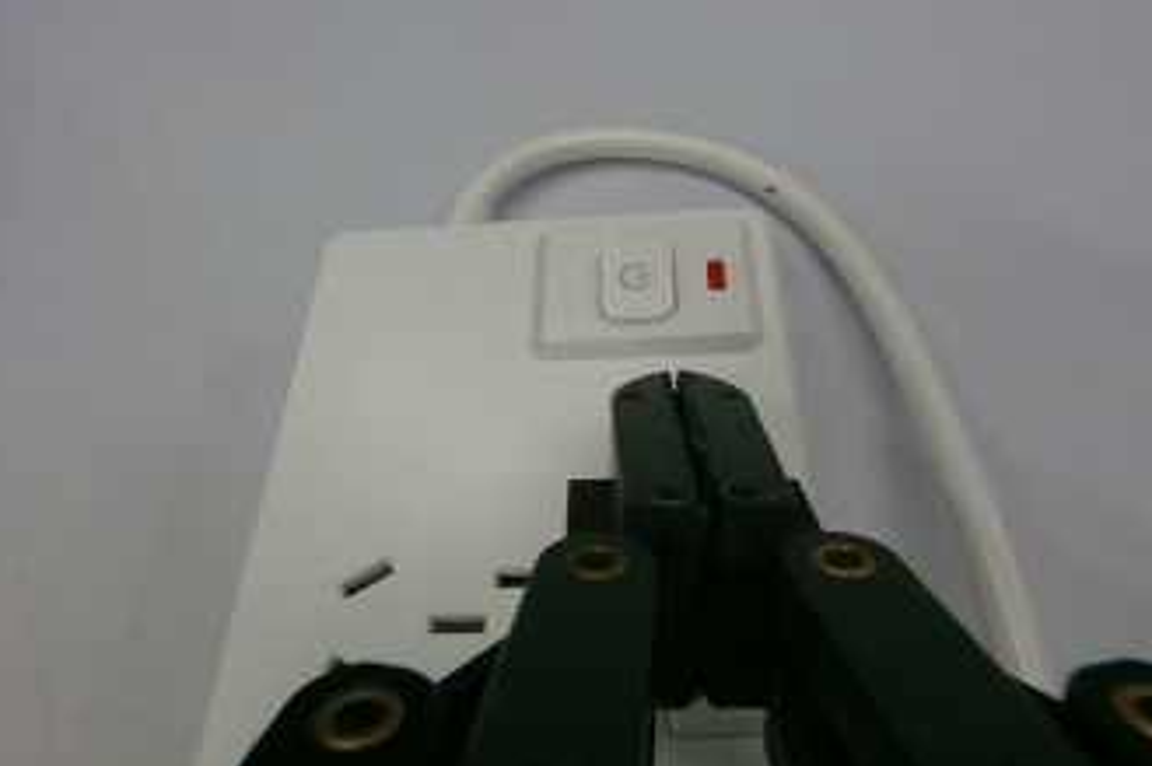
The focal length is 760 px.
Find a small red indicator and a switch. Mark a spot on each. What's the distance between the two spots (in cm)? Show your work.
Small red indicator: at (716, 264), depth ≈ 13.3 cm
Switch: at (639, 260), depth ≈ 13.4 cm
Gap across the image ≈ 1.3 cm
Depth gap = 13.4 − 13.3 = 0.1 cm
Distance = √(gap across the image² + depth gap²) = √(1.3² + 0.1²) = 1.3 cm
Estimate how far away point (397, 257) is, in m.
0.143
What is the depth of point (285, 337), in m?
0.165
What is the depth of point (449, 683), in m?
0.065
